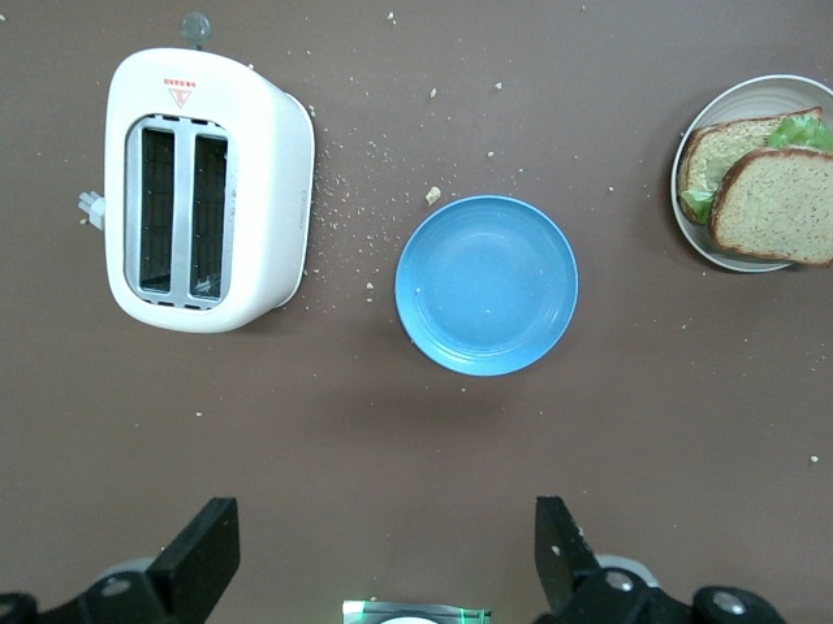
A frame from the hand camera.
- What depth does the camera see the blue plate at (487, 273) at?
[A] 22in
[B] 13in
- A
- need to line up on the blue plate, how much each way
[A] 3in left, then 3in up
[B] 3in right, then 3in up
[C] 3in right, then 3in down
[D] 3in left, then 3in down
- B
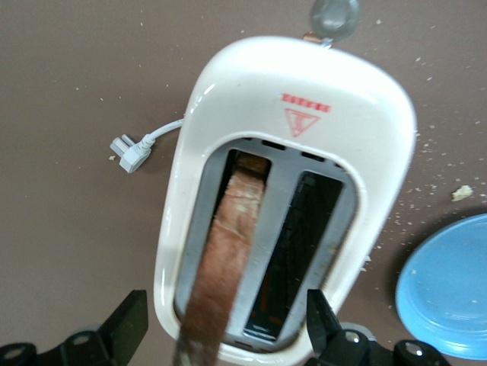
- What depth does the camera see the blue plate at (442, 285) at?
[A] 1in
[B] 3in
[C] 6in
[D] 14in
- D
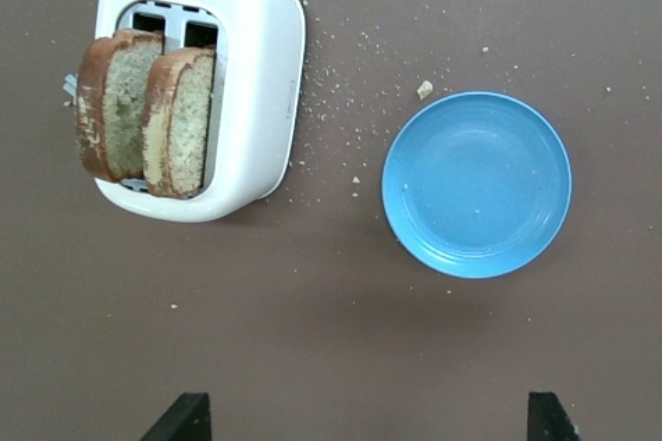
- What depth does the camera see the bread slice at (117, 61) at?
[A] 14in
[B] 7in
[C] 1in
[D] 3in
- A
